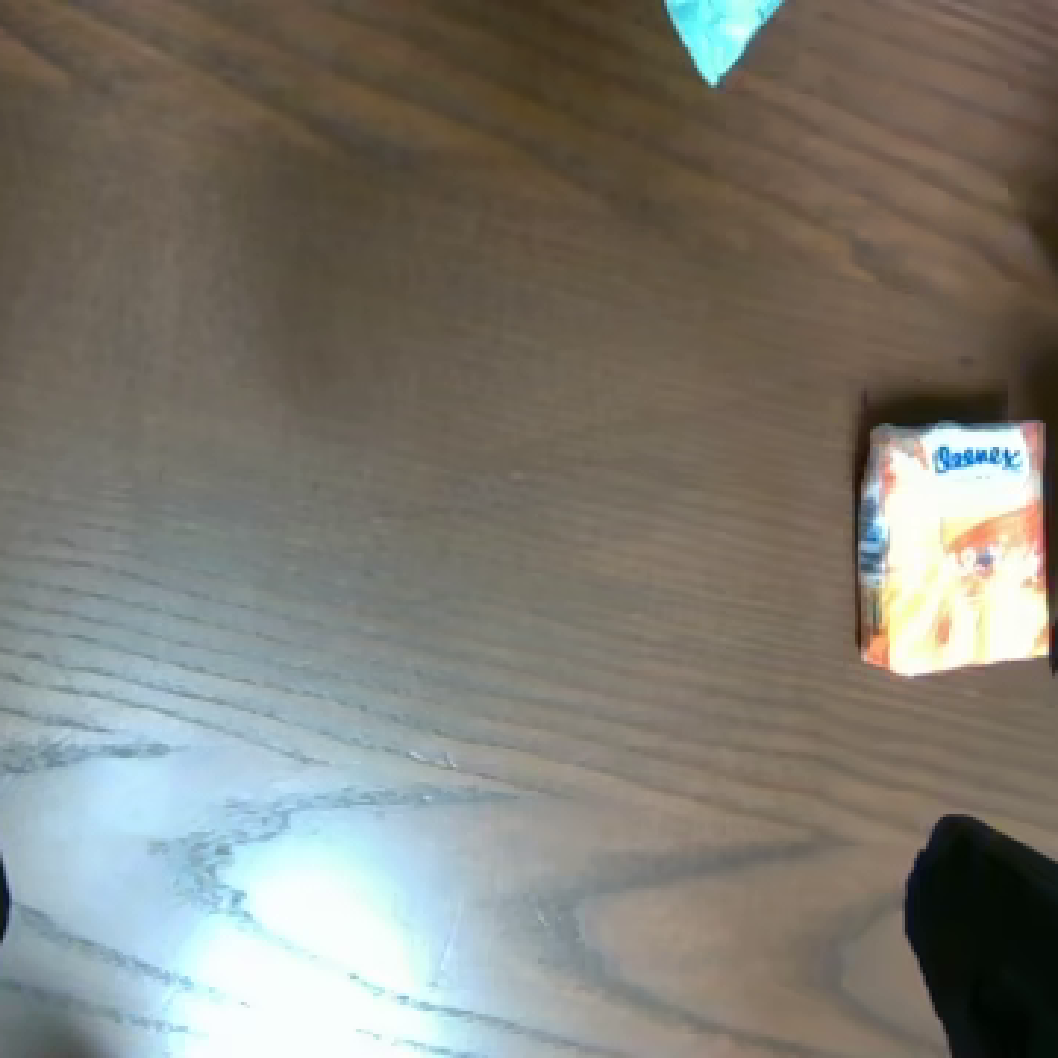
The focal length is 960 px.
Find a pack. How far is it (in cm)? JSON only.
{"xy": [950, 545], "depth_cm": 29.5}
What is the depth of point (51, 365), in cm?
26.9
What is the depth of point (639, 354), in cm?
29.7
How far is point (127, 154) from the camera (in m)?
0.267
